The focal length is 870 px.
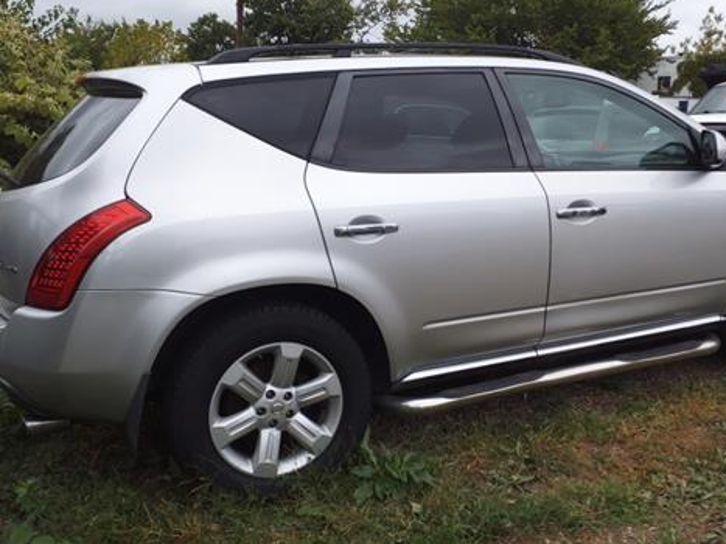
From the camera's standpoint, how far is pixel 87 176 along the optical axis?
2945mm

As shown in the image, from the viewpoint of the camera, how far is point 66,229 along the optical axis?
2864 millimetres

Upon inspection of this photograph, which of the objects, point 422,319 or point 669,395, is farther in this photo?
point 669,395

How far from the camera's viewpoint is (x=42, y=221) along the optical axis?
2.96 meters

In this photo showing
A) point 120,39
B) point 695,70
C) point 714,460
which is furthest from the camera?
point 695,70

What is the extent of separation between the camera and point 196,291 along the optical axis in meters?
2.85

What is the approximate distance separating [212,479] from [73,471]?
0.70 m

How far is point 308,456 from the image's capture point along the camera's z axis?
3.19 metres

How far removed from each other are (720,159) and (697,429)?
1.26 metres

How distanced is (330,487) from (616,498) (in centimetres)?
104

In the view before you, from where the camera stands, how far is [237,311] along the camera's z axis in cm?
301

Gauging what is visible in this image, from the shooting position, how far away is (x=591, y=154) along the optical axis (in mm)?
3779

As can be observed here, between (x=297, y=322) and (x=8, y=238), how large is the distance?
1.08 m

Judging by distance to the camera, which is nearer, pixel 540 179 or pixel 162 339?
pixel 162 339

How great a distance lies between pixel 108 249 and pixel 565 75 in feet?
7.03

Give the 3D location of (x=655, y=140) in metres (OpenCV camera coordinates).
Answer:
(1.35, -0.61, 3.97)

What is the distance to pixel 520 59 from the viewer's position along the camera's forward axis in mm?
3824

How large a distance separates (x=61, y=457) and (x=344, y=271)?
143 cm

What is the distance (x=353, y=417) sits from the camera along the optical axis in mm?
3240

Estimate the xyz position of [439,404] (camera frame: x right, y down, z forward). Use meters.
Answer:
(0.29, 0.51, 3.30)

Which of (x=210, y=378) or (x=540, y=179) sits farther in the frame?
(x=540, y=179)

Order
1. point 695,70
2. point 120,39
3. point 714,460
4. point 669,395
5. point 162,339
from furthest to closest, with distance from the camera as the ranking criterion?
point 695,70, point 120,39, point 669,395, point 714,460, point 162,339

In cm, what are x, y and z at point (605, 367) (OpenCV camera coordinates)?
(104, 41, 370)
